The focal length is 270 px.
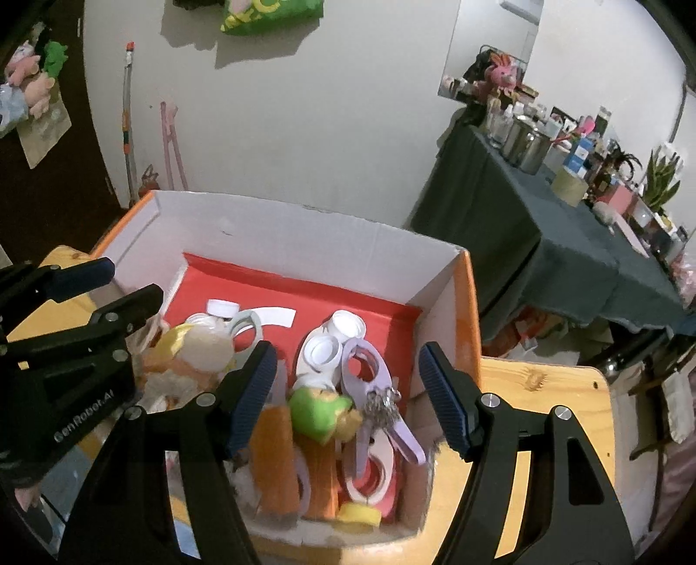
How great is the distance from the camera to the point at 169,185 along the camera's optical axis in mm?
1140

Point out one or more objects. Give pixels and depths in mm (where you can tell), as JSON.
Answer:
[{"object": "small metal chain", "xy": [382, 406]}, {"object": "white paper strip", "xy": [277, 314], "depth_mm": 257}, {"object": "cardboard box", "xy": [305, 244], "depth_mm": 221}, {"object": "green round toy", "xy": [316, 410], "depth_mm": 146}, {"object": "light wooden table", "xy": [543, 391], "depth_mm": 235}, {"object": "yellow disc", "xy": [358, 514]}]

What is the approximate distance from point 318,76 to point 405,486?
3.465 feet

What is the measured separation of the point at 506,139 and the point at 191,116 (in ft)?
3.869

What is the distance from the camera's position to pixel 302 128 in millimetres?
917

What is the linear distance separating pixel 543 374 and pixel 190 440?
35.6 centimetres

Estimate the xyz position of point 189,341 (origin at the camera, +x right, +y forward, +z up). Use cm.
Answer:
(-11.7, 17.3, -4.8)

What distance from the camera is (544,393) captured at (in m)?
0.233

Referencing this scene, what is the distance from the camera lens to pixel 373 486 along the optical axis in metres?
0.150

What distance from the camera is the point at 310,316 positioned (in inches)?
10.26

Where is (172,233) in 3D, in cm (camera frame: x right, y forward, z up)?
(-17.6, 23.0, 4.5)

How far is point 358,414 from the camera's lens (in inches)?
6.07

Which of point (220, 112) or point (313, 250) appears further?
point (220, 112)

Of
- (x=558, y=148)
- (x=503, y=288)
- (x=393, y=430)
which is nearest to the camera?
(x=393, y=430)

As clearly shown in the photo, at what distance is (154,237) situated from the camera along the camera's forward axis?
21.1 cm

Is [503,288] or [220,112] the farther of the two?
[220,112]

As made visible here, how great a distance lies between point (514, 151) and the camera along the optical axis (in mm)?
529

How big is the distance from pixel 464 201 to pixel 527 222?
33.1 centimetres
